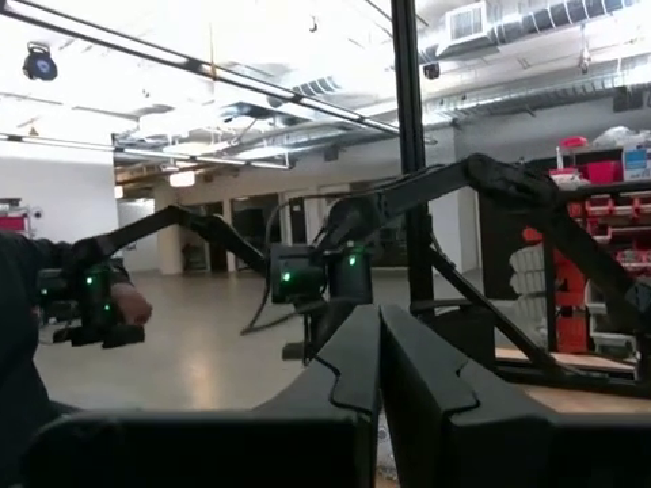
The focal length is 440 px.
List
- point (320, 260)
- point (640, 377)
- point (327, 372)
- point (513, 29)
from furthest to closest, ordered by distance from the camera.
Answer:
point (513, 29) → point (640, 377) → point (320, 260) → point (327, 372)

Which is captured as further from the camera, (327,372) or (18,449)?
(18,449)

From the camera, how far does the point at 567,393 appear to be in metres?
0.68

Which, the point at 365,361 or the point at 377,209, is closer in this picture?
the point at 365,361

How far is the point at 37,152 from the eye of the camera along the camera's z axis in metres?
4.55

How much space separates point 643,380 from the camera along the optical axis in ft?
2.07

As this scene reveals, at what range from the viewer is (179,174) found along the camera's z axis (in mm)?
5316

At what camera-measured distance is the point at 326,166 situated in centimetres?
516.1

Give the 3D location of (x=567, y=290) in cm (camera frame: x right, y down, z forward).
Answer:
(134.0, 25.9, 239.5)

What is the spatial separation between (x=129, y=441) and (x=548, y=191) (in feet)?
2.02

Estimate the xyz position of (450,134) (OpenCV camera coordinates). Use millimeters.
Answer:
(1381, -1200, 4807)

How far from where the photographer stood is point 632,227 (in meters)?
2.02

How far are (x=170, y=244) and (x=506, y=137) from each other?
3970 millimetres

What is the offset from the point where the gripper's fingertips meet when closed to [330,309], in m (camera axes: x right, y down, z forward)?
(-0.006, 0.062, 0.433)

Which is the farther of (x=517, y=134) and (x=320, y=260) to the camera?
(x=517, y=134)

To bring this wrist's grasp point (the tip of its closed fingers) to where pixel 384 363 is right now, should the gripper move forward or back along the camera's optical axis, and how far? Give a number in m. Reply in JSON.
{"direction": "back", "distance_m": 0.025}

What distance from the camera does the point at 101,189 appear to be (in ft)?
16.23

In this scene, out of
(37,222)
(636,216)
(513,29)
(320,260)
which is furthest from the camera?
(37,222)

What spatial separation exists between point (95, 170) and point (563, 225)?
5301 mm

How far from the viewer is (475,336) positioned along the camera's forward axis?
2.350 ft

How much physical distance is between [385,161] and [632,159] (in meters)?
3.15

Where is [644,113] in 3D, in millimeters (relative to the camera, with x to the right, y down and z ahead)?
(3159, -1294, 4253)

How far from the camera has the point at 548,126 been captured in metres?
4.60

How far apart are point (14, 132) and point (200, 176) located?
1.87 meters

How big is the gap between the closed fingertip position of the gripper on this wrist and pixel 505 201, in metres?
0.53

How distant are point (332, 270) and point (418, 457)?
0.48 meters

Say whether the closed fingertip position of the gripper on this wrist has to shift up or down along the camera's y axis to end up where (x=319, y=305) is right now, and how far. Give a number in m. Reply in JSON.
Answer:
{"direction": "down", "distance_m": 0.059}
